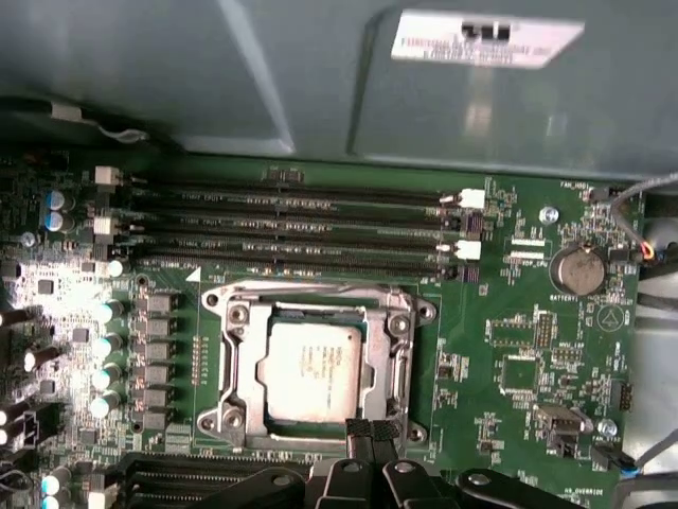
The coin battery: how wide in cm? The real-world width of the coin battery is close to 2.4 cm.
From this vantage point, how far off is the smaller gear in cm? There isn't a smaller gear in this view.
